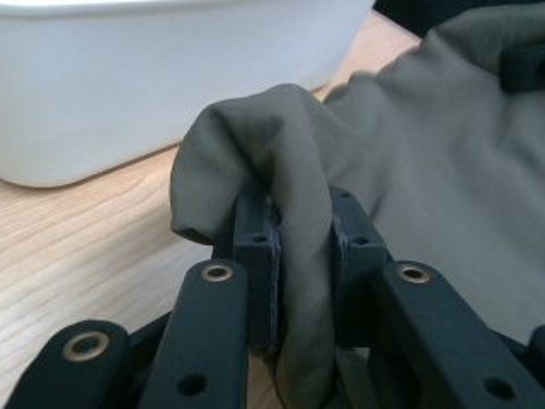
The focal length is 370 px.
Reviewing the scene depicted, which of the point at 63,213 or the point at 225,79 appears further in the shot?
the point at 225,79

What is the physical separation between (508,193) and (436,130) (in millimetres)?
50

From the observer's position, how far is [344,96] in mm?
216

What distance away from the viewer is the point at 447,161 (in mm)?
208

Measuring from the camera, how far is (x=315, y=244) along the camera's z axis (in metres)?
0.084

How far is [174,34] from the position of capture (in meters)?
0.151

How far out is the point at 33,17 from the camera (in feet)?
0.361

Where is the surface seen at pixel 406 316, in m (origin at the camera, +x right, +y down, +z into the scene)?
(0.022, 0.018, 0.061)

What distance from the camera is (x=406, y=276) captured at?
0.234 feet

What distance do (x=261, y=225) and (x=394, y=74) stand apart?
0.183 meters

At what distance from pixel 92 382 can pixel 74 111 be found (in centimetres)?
12.8

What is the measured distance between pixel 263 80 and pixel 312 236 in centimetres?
16.9

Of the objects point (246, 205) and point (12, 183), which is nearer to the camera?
point (246, 205)

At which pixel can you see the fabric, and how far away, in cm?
[298, 205], 8.6 cm

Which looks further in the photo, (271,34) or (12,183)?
(271,34)

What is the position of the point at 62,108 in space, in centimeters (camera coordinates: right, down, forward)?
(-8.3, -3.8, 14.2)

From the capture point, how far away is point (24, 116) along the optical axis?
13.8 centimetres

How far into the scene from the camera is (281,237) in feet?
0.278
